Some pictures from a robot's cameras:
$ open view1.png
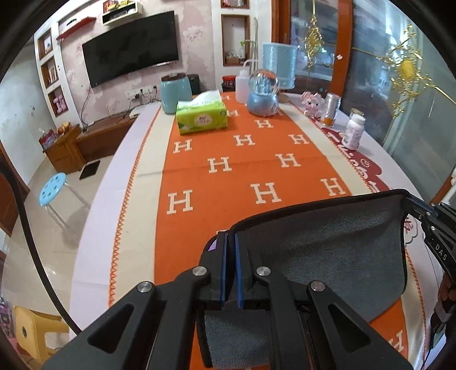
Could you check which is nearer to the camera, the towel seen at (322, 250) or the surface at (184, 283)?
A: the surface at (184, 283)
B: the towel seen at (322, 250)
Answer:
A
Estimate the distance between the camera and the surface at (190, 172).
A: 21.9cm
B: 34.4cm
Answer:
B
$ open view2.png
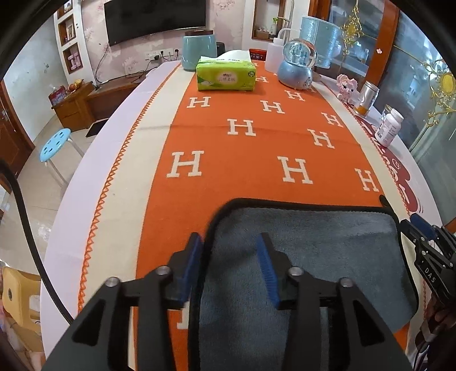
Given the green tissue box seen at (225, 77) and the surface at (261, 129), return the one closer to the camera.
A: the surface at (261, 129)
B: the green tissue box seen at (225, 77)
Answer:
A
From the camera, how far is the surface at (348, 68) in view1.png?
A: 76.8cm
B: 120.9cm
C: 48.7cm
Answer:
C
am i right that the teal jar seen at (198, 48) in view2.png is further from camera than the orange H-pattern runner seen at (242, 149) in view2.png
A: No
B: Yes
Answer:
B
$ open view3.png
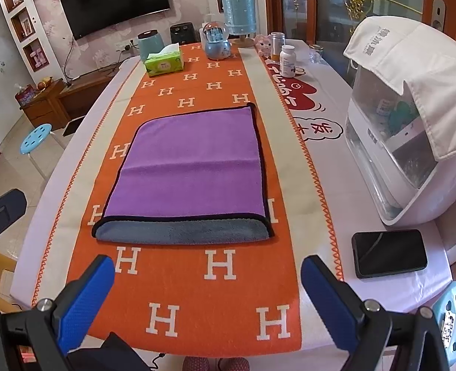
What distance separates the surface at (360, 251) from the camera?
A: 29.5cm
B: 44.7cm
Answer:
A
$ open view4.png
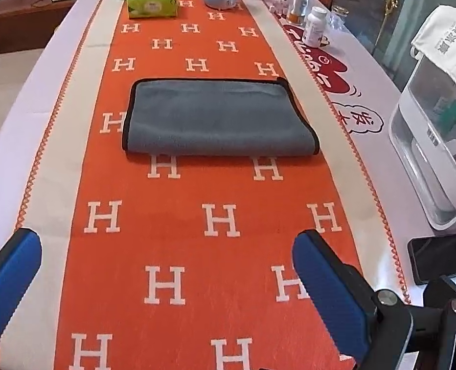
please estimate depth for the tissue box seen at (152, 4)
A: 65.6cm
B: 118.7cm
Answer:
A
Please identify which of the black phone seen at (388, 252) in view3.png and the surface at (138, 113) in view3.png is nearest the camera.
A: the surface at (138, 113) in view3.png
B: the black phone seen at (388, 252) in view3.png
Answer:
B
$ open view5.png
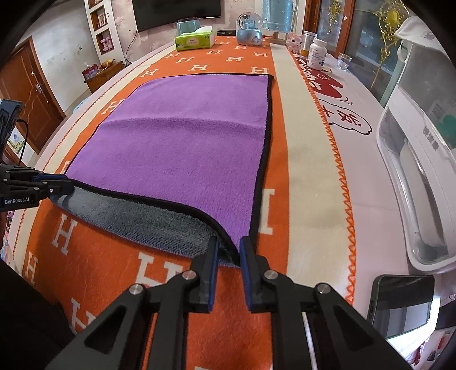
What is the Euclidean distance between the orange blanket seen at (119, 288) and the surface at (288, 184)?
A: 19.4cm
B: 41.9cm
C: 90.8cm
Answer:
A
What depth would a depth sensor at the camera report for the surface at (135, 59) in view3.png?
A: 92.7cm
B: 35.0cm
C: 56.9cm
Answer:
A
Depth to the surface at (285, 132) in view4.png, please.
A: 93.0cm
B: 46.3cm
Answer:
B
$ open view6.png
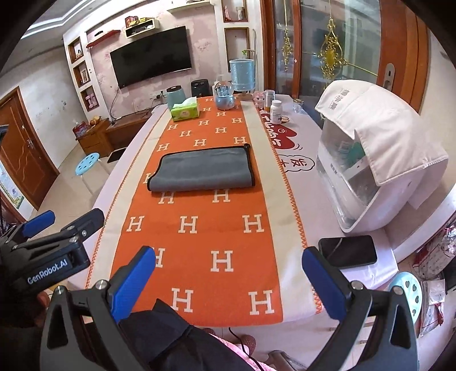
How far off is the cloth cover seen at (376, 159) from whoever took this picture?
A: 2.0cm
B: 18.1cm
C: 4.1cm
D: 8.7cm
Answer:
B
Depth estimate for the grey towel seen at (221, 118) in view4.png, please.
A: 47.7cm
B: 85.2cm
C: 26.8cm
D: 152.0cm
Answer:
A
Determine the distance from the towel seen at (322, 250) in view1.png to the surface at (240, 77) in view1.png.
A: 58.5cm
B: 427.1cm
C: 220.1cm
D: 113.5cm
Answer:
A
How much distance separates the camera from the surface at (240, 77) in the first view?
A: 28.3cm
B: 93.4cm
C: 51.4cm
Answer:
C
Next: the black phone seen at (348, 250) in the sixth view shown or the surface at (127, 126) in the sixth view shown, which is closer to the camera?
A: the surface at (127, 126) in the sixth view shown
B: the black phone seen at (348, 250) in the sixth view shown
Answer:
B
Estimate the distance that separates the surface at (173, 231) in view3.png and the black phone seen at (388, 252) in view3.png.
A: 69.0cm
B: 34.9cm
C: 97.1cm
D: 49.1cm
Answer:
B
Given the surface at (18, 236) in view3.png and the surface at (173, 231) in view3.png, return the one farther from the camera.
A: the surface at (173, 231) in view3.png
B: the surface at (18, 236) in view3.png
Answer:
B
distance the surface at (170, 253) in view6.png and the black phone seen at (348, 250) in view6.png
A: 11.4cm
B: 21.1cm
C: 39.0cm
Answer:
C
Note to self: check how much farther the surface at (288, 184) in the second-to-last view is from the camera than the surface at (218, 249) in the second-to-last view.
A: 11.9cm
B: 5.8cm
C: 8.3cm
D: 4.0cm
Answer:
B
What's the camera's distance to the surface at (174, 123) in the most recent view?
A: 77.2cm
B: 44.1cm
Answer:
A
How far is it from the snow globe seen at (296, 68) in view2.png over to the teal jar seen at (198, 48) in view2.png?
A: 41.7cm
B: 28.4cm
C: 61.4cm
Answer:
B
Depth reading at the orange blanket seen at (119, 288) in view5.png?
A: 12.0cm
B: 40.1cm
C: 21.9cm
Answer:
A
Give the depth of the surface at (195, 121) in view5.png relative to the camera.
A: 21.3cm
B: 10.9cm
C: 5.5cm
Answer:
A
